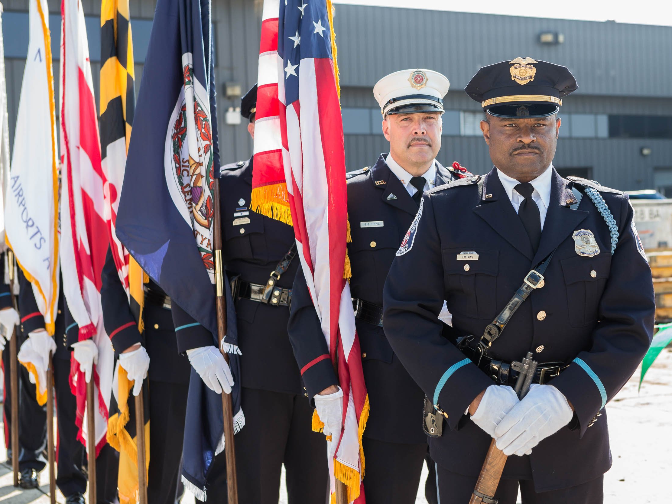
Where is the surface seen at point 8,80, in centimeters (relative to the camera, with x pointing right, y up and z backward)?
(-598, 312, -1310)

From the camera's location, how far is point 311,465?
9.59ft

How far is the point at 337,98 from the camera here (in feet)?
8.94

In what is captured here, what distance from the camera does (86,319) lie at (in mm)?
3727

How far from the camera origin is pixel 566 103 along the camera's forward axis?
24703 millimetres

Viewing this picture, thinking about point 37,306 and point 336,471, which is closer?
point 336,471

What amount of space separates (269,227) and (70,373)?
1.79m

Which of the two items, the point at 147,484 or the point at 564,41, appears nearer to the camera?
the point at 147,484

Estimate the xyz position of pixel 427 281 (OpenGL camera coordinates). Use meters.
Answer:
(0.26, -0.08, -2.05)

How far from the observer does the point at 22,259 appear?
4023 mm

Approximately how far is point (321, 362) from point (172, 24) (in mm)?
1591

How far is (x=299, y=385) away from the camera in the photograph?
9.39ft

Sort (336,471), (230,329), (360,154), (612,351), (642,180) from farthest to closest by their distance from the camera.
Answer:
(642,180), (360,154), (230,329), (336,471), (612,351)

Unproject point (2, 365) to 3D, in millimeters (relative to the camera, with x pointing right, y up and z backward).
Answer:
(-2360, -806, -5085)

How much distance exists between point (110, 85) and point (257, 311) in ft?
4.98

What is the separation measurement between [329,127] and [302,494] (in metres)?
1.46

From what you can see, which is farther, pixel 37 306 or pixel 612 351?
pixel 37 306

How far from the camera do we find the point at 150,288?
3.43 m

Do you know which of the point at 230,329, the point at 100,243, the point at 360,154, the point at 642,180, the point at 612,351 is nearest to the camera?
the point at 612,351

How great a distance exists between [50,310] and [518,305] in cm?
289

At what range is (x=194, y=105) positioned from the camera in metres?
3.04

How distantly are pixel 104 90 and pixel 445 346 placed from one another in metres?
2.45

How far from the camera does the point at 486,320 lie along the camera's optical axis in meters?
2.03
